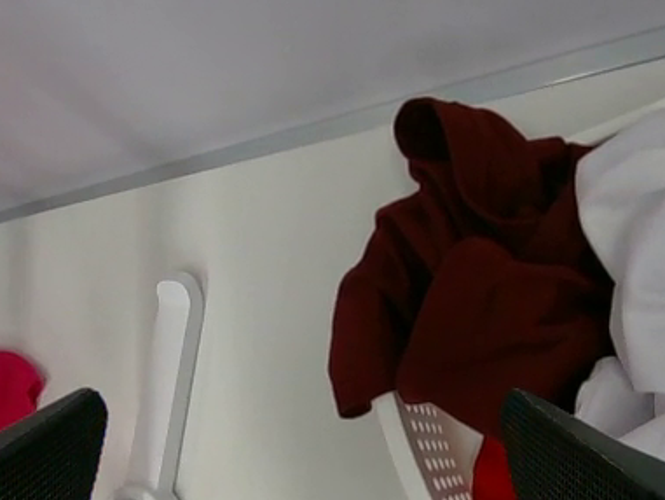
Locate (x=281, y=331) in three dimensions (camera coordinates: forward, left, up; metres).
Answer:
(0.502, 0.038, -0.060)

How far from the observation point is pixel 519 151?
1.274 feet

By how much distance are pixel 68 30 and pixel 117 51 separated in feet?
0.113

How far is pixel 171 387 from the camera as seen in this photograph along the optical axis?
494 millimetres

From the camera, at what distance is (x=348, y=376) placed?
1.260 feet

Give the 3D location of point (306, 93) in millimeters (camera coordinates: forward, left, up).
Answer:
(531, 20, 117)

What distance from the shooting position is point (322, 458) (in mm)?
457

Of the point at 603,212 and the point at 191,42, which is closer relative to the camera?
the point at 603,212

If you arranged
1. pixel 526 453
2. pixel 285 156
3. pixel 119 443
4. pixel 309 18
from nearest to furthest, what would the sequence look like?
pixel 526 453 → pixel 309 18 → pixel 119 443 → pixel 285 156

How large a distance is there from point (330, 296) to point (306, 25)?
18.5 centimetres

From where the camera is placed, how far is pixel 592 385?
30.4 cm

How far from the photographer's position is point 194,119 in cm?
54.6

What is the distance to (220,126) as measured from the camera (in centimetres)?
55.7

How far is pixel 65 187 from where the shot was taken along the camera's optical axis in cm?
61.5

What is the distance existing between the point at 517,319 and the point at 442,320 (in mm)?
36

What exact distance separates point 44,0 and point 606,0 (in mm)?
360

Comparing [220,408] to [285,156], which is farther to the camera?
[285,156]

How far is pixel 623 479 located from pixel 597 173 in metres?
0.244

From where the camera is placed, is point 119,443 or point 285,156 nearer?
point 119,443

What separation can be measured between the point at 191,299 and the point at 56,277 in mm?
155

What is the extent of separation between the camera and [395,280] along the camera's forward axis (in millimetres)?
389

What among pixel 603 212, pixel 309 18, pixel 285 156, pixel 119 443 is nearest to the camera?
pixel 603 212

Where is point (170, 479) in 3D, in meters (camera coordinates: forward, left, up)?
(0.479, 0.118, -0.167)
